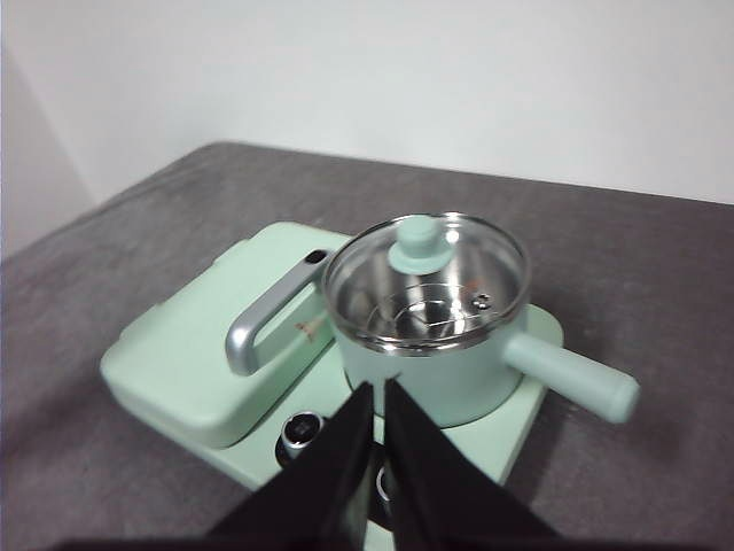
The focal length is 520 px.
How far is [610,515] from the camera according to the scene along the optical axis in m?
0.38

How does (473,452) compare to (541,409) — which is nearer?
(473,452)

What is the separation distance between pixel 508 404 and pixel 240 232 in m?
0.52

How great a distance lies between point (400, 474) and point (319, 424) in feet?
1.01

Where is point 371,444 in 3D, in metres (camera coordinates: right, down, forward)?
(-0.001, 0.035, 0.106)

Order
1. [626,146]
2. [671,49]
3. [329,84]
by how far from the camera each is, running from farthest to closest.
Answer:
[329,84] > [626,146] > [671,49]

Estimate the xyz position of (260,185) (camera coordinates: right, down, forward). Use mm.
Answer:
(-204, -156, 911)

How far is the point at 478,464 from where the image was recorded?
36.3 cm

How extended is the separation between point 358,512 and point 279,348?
347mm

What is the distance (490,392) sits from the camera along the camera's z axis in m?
0.38

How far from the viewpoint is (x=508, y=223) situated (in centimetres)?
69.2

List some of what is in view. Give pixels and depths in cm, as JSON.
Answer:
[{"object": "steamer", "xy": [430, 380], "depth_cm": 35.5}]

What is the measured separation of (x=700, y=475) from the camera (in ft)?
1.27

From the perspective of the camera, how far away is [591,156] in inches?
28.00

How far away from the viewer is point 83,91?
124.4cm

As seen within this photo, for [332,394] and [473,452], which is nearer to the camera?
[473,452]

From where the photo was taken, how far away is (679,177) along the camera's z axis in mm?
665

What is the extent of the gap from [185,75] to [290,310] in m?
0.77
